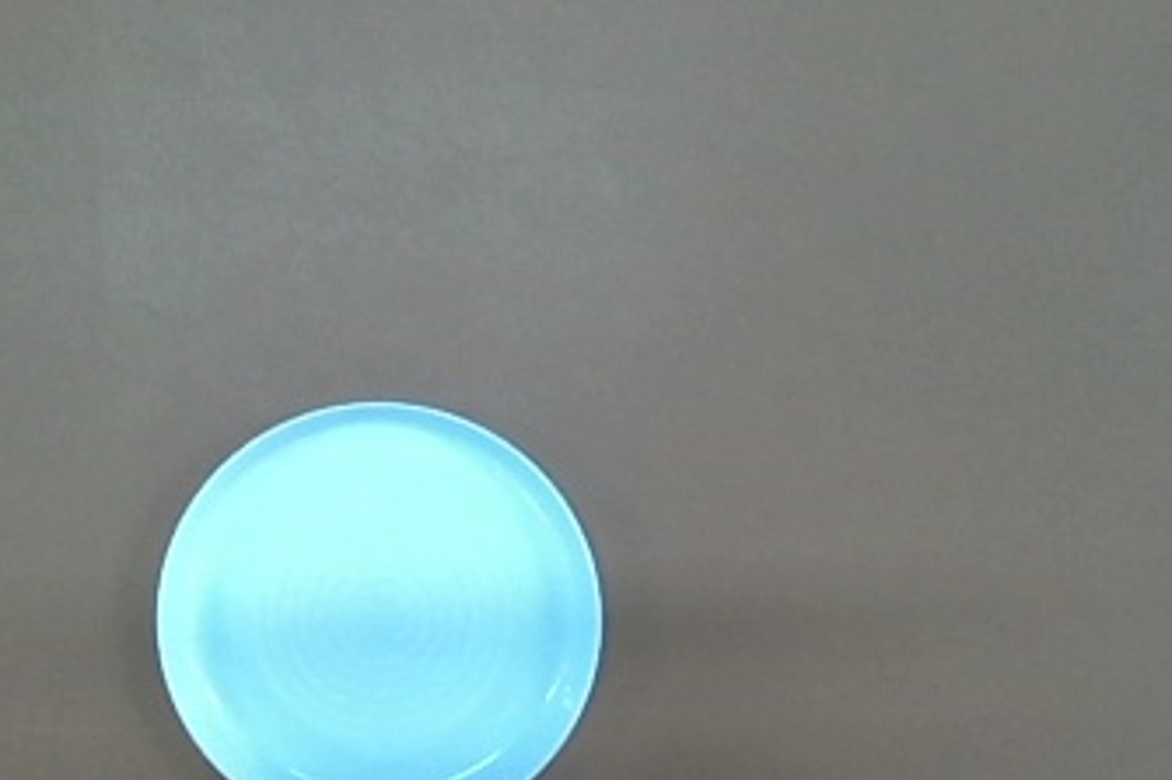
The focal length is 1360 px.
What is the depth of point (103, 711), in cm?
58.5
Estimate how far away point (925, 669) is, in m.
0.593
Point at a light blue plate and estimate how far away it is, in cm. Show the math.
Pixel: (379, 592)
Opposite edges: (159, 620), (599, 620)
Size in the image = 599 − 159 = 440 px
Real size ≈ 18.4 cm
Distance = focal length × real size ÷ size in the image = 1360 × 18.4 ÷ 440 = 56.9 cm
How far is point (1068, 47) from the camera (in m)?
0.551
